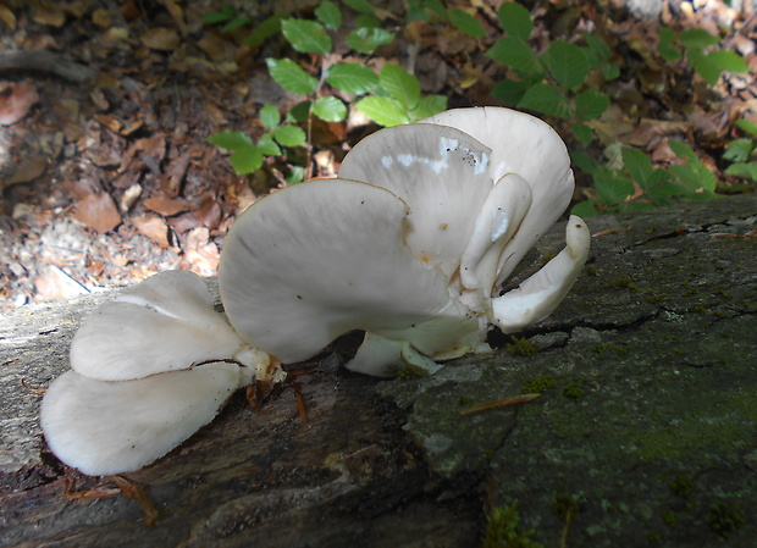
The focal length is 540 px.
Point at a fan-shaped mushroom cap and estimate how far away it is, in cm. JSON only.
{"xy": [324, 267], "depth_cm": 22.6}
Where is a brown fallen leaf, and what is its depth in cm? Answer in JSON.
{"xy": [167, 205], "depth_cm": 64.4}
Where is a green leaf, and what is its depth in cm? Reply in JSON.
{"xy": [352, 78], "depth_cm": 55.3}
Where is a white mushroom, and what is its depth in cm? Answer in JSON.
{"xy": [407, 244], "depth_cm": 24.8}
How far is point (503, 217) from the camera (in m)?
0.256
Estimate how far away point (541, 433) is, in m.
0.221
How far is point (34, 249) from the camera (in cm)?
58.9
